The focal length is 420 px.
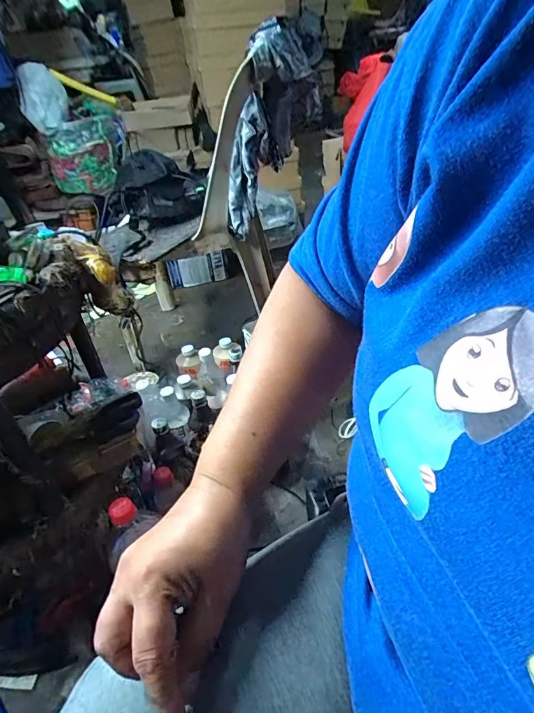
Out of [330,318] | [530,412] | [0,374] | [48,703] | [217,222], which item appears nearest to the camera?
[530,412]

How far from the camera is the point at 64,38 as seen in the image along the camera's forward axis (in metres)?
2.04

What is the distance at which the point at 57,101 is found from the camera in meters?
1.52

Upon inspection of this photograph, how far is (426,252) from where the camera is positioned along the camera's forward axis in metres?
0.18

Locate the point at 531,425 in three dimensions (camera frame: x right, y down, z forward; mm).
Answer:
(83, 22, 132)

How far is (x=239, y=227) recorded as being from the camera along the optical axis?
1023 mm

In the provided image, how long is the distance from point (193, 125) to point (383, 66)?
1.07 meters

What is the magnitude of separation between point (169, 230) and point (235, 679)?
0.93m

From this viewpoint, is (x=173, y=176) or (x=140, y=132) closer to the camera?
(x=173, y=176)

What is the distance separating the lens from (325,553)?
30.2cm

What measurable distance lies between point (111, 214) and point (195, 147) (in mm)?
860

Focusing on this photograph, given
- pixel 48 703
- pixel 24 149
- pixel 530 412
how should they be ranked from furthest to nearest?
pixel 24 149
pixel 48 703
pixel 530 412

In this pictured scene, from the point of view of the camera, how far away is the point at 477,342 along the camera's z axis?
15.0 cm

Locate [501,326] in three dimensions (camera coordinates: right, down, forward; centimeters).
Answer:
(8.2, -1.0, 14.7)

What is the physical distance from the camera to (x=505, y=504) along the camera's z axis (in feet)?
0.43

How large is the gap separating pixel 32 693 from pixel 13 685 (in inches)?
1.59

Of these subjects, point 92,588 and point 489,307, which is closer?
point 489,307

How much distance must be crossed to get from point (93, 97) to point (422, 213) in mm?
1959

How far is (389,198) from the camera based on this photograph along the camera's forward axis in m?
0.21

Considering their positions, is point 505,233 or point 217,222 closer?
point 505,233

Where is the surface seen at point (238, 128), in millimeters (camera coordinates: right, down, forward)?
(-59, -477, 877)

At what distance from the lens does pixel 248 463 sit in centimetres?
29.0

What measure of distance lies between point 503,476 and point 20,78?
1862 millimetres
